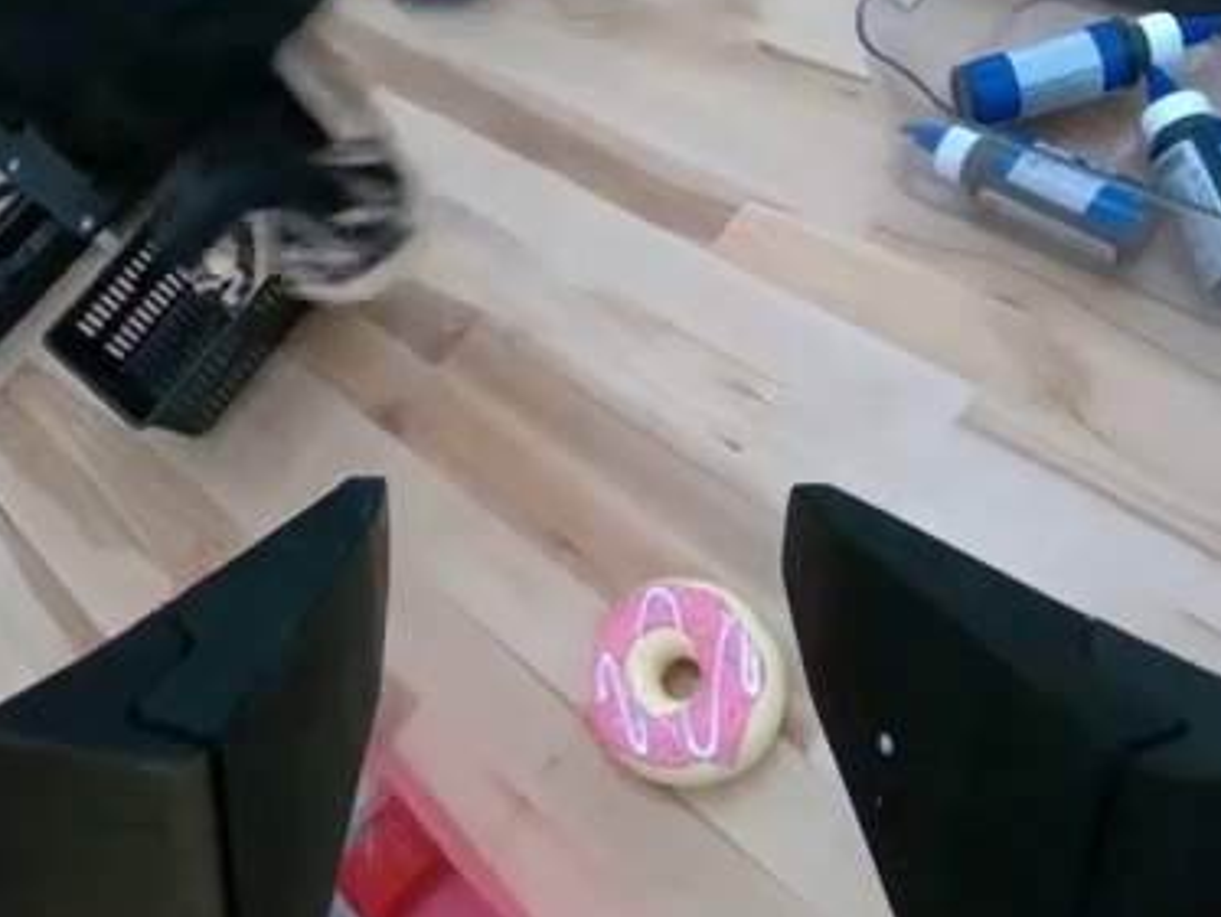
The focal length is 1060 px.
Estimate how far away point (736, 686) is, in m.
0.419
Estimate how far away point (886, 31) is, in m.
0.583
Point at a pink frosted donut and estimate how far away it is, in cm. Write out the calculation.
Position in the image: (690, 735)
Edge pixels: (687, 579), (687, 784)
Span in pixels = 784 - 579 = 205 px
True span ≈ 8.0 cm
Depth = focal length * true span / span in pixels = 1060 * 8.0 / 205 = 41.4 cm
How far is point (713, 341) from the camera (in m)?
0.529
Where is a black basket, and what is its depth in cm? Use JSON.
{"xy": [168, 350], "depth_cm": 62.6}
